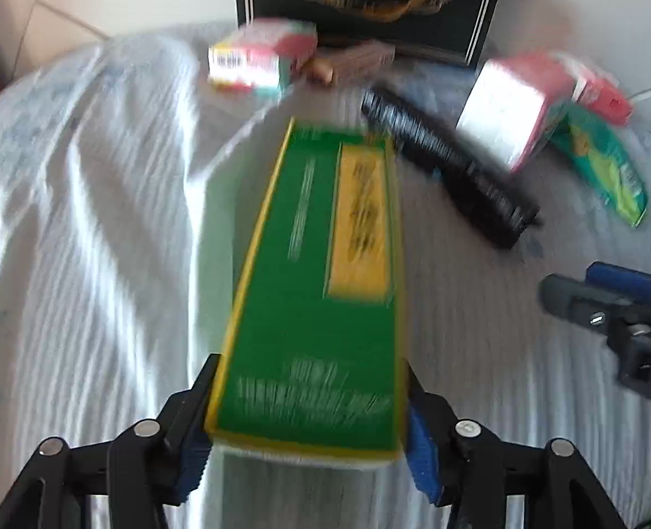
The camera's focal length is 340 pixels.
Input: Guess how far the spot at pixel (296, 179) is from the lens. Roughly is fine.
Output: around 14cm
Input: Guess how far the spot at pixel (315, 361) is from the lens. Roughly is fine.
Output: around 9cm
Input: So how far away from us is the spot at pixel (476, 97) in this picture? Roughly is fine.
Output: around 19cm
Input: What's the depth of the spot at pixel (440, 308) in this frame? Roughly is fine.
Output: around 17cm
